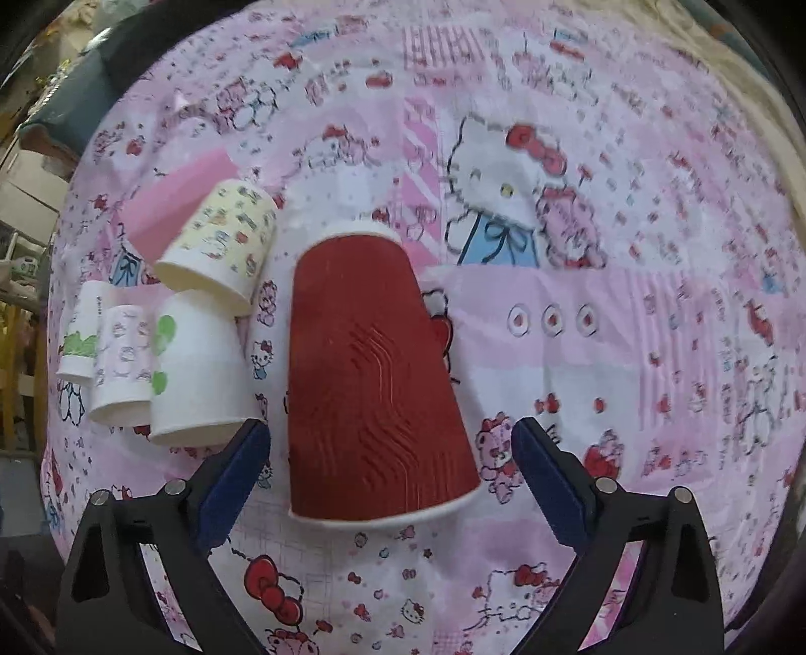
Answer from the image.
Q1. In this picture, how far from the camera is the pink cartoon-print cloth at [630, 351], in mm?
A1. 148 mm

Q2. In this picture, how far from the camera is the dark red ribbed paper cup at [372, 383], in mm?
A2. 108 mm

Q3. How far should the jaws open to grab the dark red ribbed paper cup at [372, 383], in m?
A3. 0.068 m

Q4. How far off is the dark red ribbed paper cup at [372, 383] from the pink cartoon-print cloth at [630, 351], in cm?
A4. 15.8 cm

